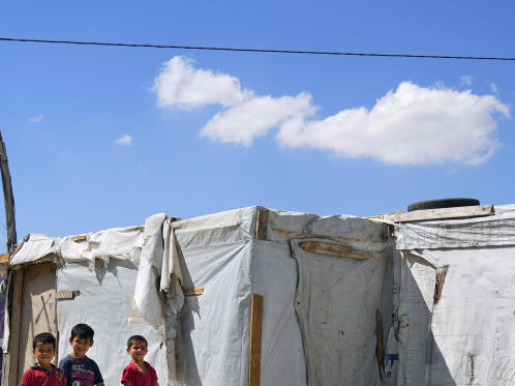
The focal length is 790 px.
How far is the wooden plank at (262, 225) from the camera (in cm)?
850.0
